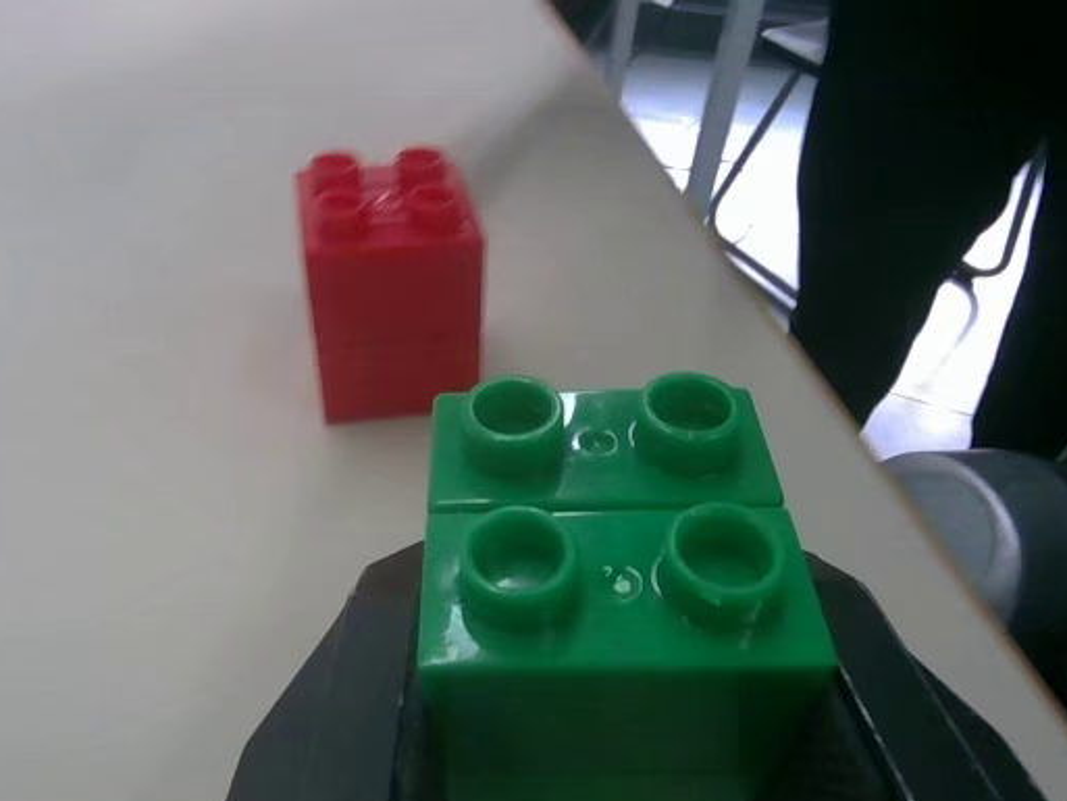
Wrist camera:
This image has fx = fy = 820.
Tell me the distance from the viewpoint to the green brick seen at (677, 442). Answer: ~79 mm.
